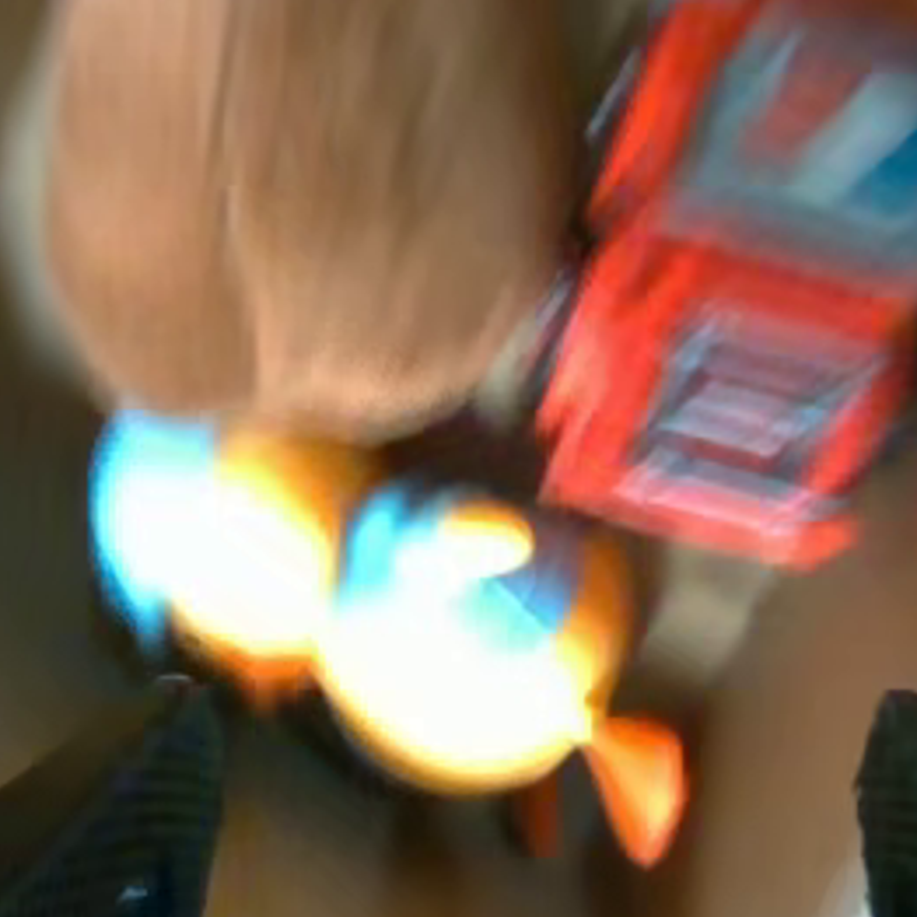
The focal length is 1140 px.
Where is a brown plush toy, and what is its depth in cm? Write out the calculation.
Position in the image: (313, 120)
Edges: (59, 90), (560, 80)
Size in pixels = sqrt((560 - 59)**2 + (90 - 80)**2) = 501 px
True size ~ 7.1 cm
Distance = focal length * true size / size in pixels = 1140 * 7.1 / 501 = 16.2 cm
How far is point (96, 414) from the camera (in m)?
0.241
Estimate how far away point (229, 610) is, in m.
0.198
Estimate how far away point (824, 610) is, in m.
0.213
